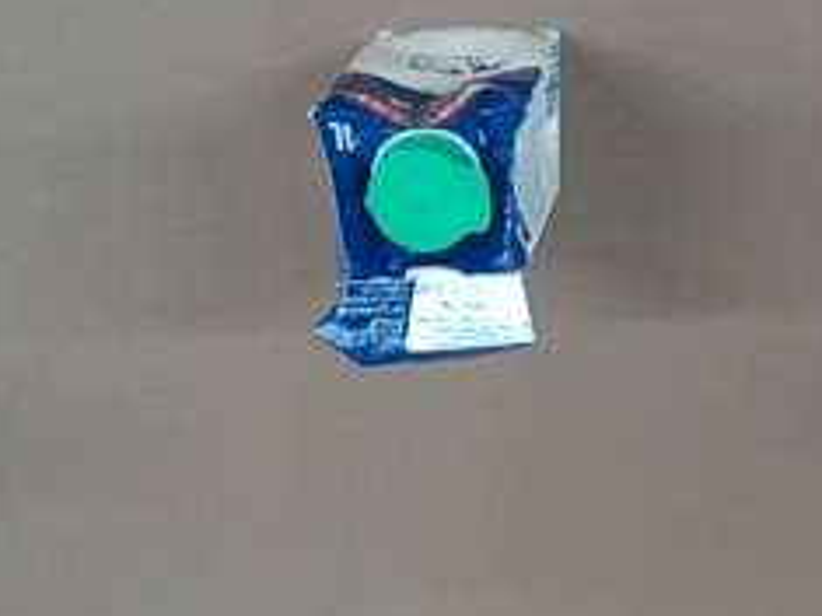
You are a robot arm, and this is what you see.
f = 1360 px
### would the round green cap be more than 2 inches across
Write 1 for yes and 0 for no.
0

### the depth at the round green cap?
I'd estimate 14.6 inches.

